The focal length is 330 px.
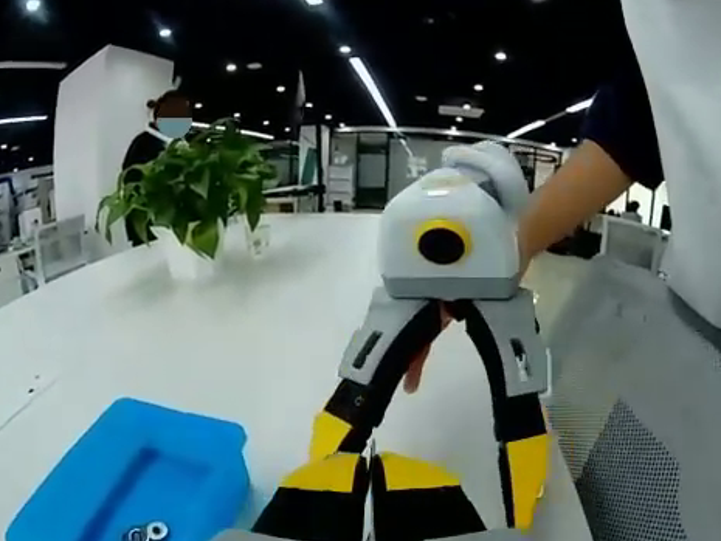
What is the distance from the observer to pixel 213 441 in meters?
0.185

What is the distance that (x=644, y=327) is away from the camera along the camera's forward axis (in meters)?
0.216

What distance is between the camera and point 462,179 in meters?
0.158

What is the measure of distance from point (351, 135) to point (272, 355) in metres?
5.677

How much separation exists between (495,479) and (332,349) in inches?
9.63

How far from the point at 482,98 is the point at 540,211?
5.729m

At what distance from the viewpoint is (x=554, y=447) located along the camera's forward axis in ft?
0.703

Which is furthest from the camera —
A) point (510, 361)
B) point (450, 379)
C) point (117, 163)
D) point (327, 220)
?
point (117, 163)

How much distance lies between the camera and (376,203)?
570.1cm

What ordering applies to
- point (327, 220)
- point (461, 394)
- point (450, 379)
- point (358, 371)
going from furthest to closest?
1. point (327, 220)
2. point (450, 379)
3. point (461, 394)
4. point (358, 371)

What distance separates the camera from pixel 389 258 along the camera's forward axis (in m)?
0.171

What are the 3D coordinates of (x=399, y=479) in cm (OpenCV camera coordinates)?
(1.1, 6.0, 8.1)

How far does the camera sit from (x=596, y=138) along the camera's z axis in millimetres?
233

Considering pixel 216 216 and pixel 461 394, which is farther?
pixel 216 216

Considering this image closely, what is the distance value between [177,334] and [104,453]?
0.268m

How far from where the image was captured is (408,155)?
18.039 ft

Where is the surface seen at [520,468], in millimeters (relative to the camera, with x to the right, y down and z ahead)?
(68, 83, 108)

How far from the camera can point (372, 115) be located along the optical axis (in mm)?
5478

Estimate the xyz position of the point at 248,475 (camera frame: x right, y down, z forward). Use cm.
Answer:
(-8.0, 14.1, 18.7)

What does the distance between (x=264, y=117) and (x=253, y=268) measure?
5.119 m

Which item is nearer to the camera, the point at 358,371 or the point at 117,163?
the point at 358,371

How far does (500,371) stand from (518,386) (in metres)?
0.014

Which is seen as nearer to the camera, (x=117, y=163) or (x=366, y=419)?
(x=366, y=419)
